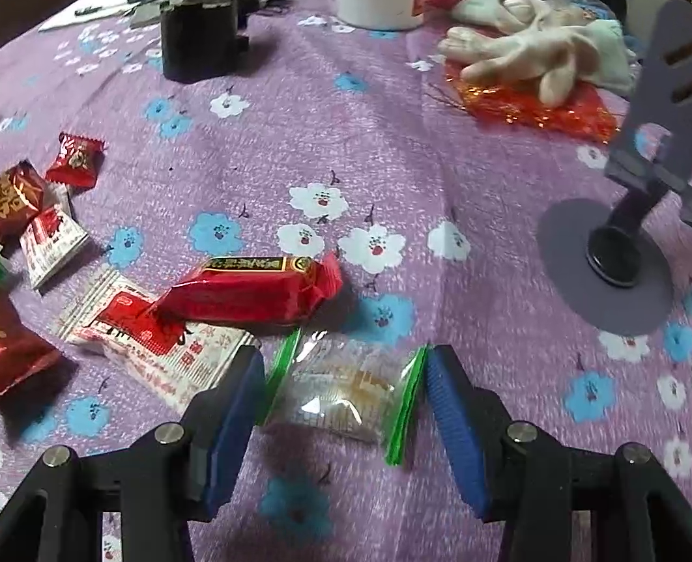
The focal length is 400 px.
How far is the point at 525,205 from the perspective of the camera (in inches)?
7.16

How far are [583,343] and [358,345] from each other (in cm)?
9.3

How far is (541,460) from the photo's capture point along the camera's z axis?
0.223 feet

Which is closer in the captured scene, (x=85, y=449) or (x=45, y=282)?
(x=85, y=449)

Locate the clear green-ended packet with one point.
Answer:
(343, 394)

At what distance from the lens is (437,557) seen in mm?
99

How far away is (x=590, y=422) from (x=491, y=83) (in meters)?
0.21

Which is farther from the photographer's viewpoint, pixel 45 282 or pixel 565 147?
pixel 565 147

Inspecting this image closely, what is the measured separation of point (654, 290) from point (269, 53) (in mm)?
294

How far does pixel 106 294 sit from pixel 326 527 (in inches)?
4.68

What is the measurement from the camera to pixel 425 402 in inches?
5.04

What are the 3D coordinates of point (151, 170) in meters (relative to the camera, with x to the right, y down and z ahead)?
(-0.107, -0.059, 0.195)

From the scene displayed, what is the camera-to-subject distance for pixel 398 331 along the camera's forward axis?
0.467 feet

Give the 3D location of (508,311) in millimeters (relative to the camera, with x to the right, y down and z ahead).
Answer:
(65, 13, 151)

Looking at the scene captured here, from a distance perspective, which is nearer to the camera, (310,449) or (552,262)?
(310,449)

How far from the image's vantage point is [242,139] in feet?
0.68

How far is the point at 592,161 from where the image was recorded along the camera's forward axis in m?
0.20

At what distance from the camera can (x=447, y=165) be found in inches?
7.54
